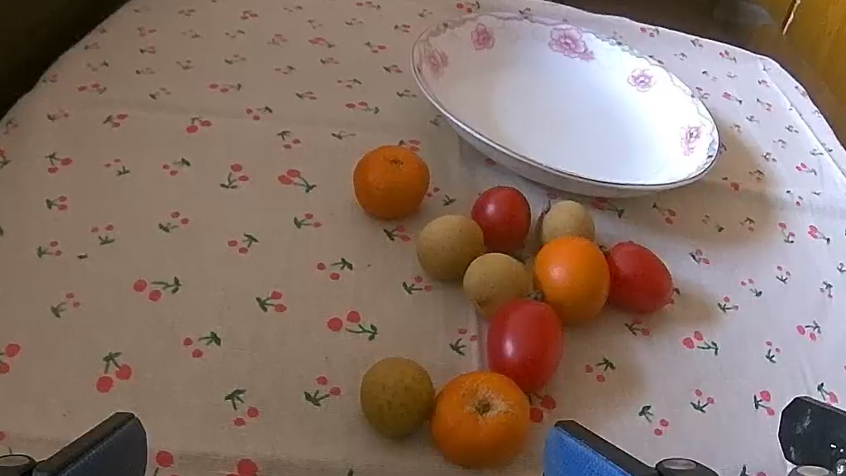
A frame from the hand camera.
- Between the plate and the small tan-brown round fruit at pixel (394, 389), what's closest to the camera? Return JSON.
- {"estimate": "small tan-brown round fruit"}
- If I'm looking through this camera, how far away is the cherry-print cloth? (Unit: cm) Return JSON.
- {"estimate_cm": 26}
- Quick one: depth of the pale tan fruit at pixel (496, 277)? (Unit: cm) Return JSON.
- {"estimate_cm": 24}
